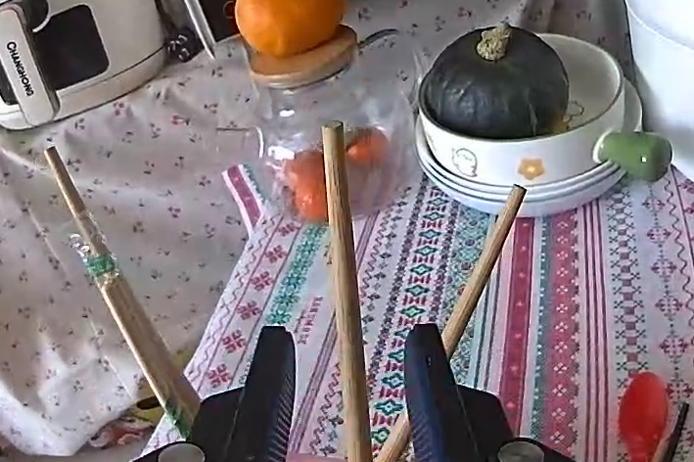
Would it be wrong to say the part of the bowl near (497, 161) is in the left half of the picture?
yes

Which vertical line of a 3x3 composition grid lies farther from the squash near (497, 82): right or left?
left

